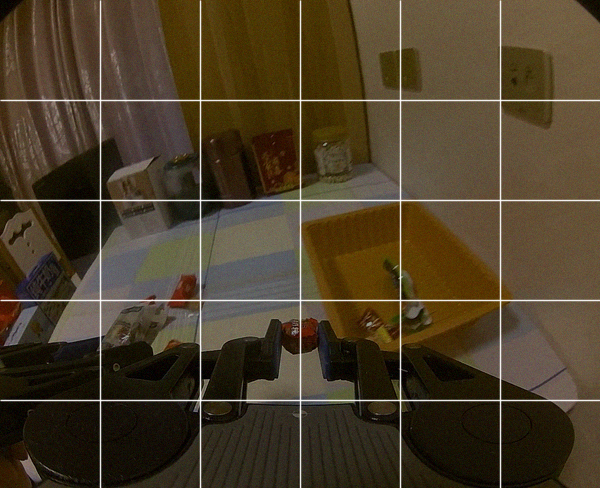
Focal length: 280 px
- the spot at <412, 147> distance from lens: 53.2 cm
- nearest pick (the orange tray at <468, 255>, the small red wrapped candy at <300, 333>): The small red wrapped candy
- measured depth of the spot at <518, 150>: 24.8 cm
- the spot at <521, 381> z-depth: 22.3 cm
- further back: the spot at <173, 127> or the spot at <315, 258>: The spot at <173, 127>
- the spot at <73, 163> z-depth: 68.7 cm
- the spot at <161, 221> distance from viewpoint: 67.3 cm
